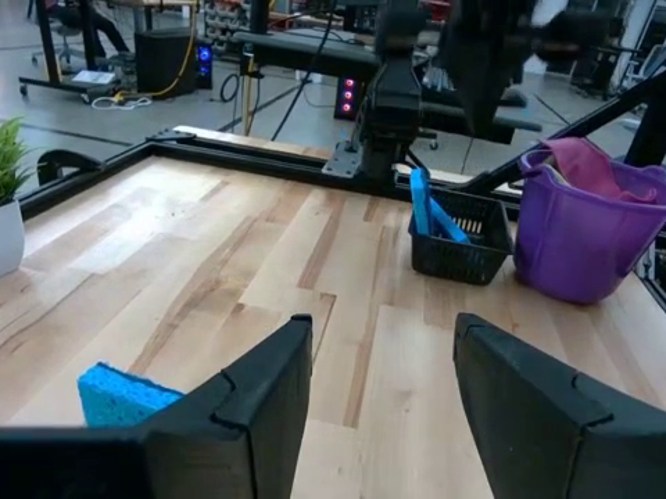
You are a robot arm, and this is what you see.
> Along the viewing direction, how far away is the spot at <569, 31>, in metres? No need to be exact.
roughly 0.36 metres
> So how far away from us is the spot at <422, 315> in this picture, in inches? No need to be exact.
roughly 17 inches
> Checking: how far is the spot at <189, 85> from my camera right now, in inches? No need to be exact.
roughly 181 inches
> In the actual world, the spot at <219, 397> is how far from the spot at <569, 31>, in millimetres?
roughly 407 millimetres
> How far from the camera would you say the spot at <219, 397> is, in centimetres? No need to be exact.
roughly 7 centimetres
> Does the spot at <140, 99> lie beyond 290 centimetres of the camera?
yep
